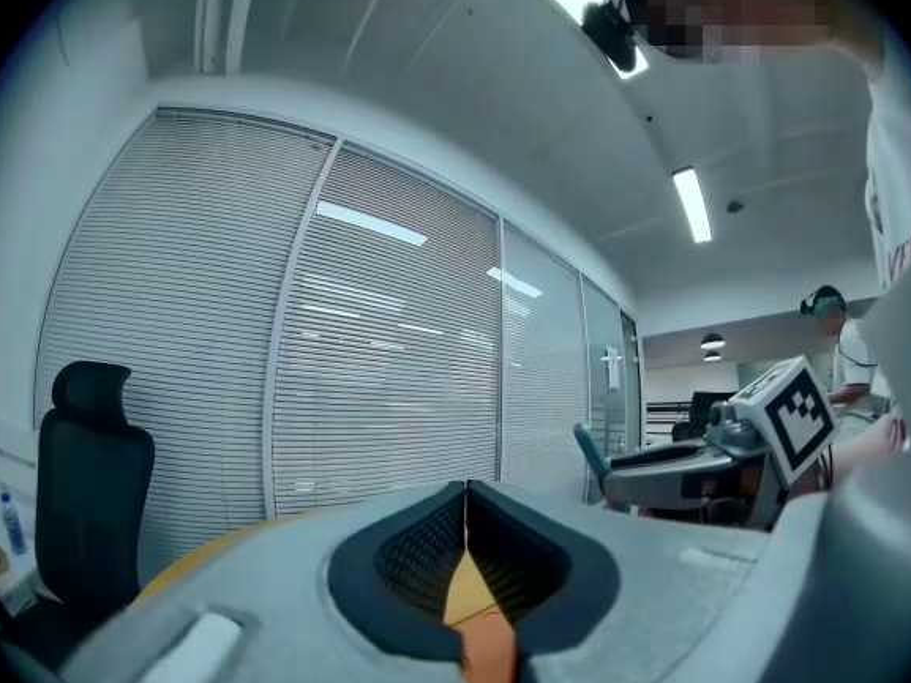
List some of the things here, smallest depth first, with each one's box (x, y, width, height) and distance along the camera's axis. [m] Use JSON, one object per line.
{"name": "ceiling light", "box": [316, 202, 110, 44], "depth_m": 0.857}
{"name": "white window blind", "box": [272, 150, 228, 366], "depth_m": 0.983}
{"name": "white window blind", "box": [500, 222, 87, 280], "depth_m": 1.643}
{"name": "white window blind", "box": [583, 281, 44, 222], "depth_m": 2.440}

